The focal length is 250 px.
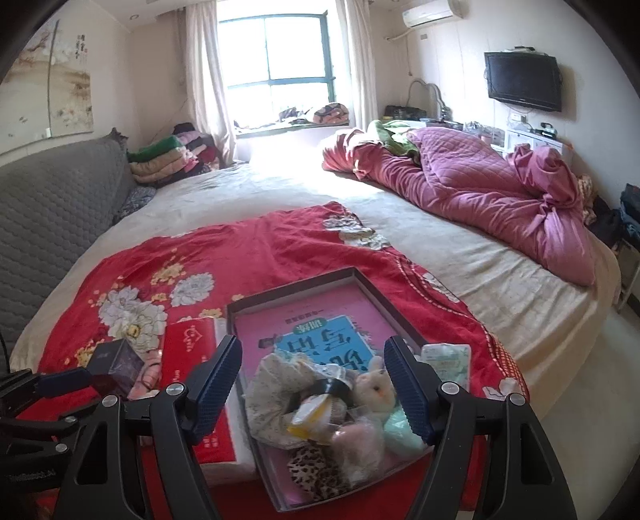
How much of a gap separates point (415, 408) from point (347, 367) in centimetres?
23.2

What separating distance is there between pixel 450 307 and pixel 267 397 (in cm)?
29.0

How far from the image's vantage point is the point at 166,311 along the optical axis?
41.1 cm

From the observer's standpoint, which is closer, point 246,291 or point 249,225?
point 246,291

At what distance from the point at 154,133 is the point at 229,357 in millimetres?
3020

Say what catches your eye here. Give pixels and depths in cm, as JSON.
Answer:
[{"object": "crumpled magenta quilt", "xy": [479, 200], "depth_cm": 53.9}, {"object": "mint pouch", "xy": [401, 430], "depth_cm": 17.7}, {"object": "pink-and-blue book", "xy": [316, 340], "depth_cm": 33.3}, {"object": "small plush rabbit", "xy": [376, 389], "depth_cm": 22.7}, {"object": "pale floral cloth", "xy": [276, 380], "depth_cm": 22.7}, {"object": "dark shallow tray", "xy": [362, 280], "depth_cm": 40.4}]

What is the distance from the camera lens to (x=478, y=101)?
1.583m

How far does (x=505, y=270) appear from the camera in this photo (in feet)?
1.344

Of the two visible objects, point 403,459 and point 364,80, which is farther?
point 364,80

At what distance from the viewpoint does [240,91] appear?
8.548 ft

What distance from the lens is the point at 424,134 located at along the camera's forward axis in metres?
0.901

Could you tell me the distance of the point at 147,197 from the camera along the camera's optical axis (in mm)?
1245

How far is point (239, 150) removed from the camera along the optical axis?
2502 millimetres

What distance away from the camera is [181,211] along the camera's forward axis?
92.7cm

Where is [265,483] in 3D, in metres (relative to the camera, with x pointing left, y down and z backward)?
(0.044, 0.185, -0.157)

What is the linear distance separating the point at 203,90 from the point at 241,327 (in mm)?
2728

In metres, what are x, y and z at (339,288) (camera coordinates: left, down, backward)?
(-0.041, 0.025, -0.416)
